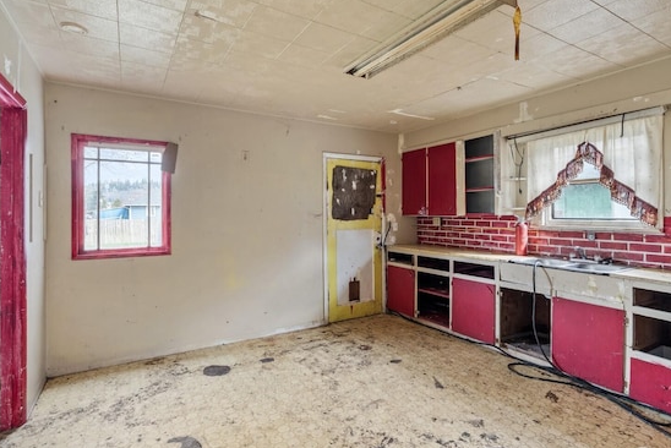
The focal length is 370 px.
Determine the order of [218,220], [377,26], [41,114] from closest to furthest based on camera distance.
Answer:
[377,26] < [41,114] < [218,220]

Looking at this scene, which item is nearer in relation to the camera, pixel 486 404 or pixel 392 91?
pixel 486 404

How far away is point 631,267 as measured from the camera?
10.0ft

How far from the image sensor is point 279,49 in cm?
264

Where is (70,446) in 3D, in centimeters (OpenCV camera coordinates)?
(-166, 139, 245)

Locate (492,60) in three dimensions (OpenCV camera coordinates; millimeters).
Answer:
(1205, -1251, 2773)

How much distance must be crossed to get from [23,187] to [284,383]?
7.89 ft

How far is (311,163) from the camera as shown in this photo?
4699mm

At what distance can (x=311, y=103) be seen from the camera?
3.94 metres

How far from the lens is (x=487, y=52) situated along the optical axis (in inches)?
103

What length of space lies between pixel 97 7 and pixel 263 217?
8.41ft

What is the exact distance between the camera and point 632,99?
293cm

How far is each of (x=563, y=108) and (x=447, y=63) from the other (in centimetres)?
142

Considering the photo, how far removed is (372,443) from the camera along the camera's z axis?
236 cm

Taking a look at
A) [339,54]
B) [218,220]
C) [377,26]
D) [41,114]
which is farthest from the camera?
[218,220]

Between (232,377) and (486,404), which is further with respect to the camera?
(232,377)

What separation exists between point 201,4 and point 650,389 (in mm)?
3866

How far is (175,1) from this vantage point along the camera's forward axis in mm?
2069

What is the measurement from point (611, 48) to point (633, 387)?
2.48 m

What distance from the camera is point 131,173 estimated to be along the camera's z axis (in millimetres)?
3765

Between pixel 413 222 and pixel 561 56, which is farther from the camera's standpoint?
pixel 413 222

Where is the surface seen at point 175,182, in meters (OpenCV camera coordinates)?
(-1.62, -0.42, 3.87)

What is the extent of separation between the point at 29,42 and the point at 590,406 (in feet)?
15.4
